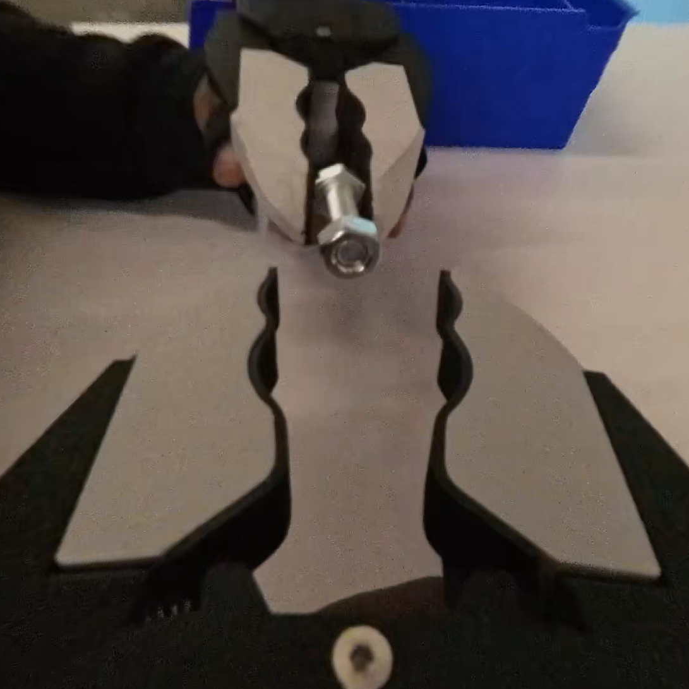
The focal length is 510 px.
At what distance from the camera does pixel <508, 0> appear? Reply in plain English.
45.5 centimetres from the camera.
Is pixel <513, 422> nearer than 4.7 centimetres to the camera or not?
no
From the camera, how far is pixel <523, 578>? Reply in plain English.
That's 6.7 centimetres.
